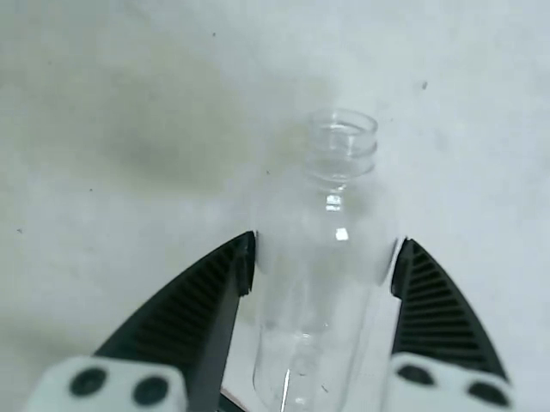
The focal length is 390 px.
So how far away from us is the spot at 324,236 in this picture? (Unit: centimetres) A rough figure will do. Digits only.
14
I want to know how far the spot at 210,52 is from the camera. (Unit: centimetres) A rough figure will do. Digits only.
12
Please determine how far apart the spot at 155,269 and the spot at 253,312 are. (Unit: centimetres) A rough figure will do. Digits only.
5
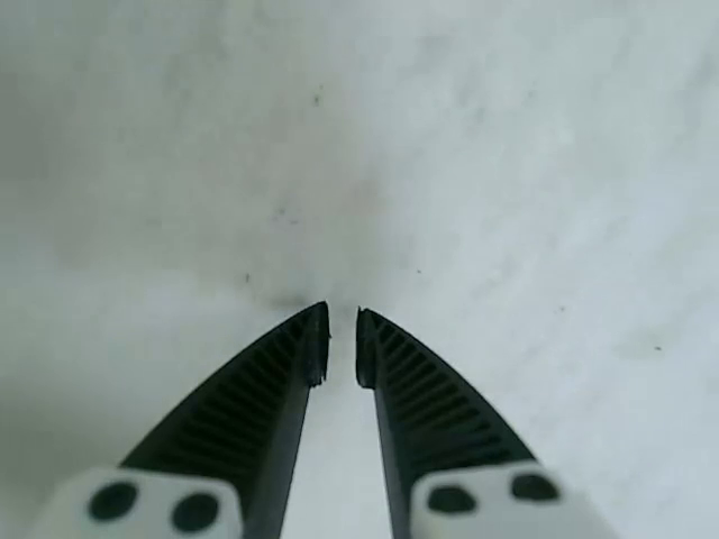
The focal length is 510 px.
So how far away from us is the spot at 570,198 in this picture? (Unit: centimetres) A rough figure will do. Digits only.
12
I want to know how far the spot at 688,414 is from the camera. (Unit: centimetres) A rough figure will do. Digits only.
15
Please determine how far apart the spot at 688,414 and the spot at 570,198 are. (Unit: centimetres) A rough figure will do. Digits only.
8
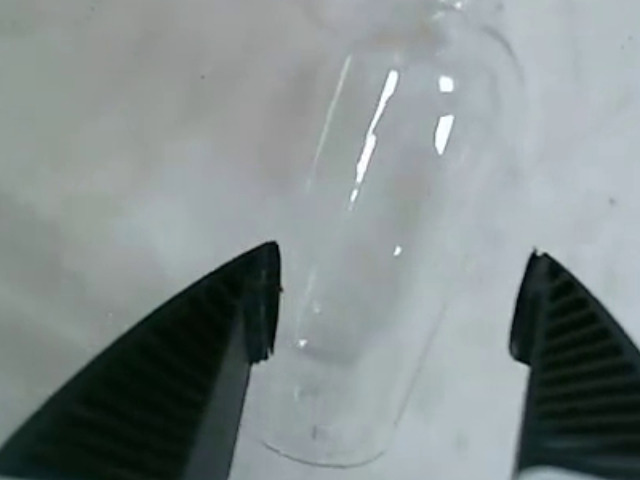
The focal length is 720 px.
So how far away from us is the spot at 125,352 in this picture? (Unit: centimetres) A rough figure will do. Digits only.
11
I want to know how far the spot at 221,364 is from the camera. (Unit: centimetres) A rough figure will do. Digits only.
11
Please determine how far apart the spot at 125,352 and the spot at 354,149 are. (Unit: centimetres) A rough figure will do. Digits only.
9
